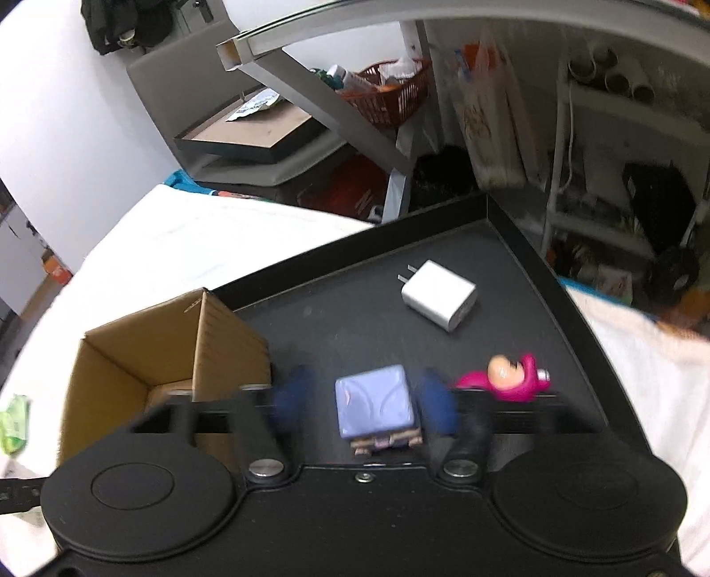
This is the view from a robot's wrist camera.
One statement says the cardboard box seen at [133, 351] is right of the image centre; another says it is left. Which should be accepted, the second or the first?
the second
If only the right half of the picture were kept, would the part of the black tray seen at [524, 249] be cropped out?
no
